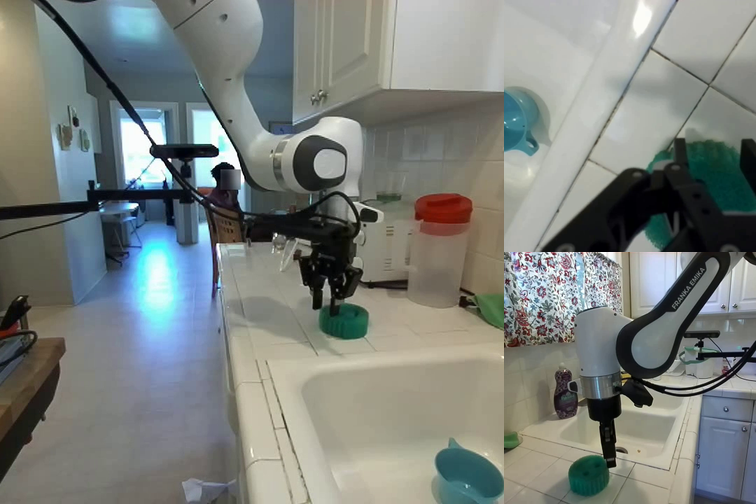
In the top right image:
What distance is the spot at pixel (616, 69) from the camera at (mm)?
215 mm.

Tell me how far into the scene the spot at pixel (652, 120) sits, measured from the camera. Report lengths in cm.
22.1 cm.

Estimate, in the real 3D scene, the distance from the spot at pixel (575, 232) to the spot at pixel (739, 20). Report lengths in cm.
18.5 cm.

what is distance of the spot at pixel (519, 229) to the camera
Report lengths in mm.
272 mm.

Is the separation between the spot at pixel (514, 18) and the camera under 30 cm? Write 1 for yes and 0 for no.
0

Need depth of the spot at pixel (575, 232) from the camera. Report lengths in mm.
88 mm.

